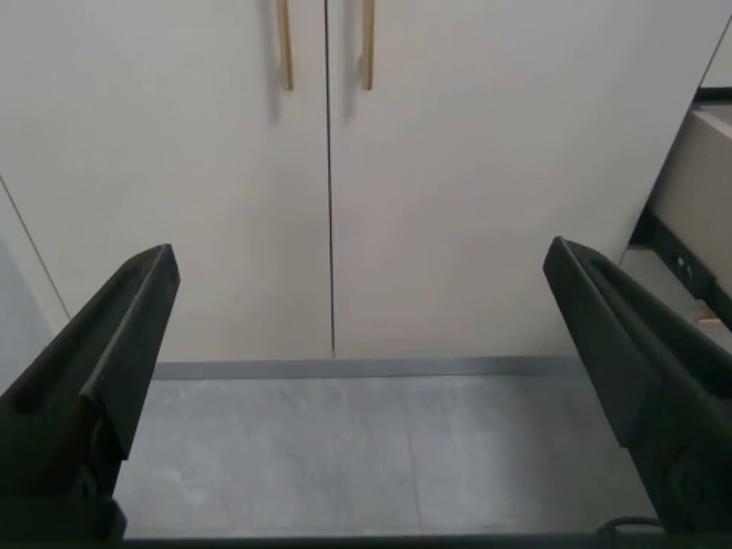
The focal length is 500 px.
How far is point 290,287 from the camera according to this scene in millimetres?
724

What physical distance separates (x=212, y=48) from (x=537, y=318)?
59.5 centimetres

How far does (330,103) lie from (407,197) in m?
0.15

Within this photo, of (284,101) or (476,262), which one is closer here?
(284,101)

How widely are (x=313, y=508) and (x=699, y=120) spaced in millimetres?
709

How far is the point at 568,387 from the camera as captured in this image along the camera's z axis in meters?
0.93

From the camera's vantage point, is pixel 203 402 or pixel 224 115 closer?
pixel 224 115

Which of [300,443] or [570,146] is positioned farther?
[300,443]

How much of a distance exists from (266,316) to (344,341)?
135mm

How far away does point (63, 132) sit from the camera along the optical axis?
1.796ft

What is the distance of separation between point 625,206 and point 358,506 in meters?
0.56

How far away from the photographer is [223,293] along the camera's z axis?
0.72 m

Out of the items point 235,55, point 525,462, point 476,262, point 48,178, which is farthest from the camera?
point 525,462

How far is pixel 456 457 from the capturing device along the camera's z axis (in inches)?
31.90

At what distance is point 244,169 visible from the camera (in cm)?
59.9

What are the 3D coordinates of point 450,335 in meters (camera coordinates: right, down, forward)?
(0.133, 0.099, 0.810)

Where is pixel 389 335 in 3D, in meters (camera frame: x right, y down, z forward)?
(0.035, 0.099, 0.802)

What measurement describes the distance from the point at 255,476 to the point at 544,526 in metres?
0.43

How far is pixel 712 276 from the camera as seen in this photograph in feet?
1.86

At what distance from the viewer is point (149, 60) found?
51.0 centimetres

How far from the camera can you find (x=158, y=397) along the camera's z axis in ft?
2.87

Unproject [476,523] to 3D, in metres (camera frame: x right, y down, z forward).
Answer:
(0.159, 0.363, 0.728)

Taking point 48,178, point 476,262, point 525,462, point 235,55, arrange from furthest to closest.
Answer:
1. point 525,462
2. point 476,262
3. point 48,178
4. point 235,55
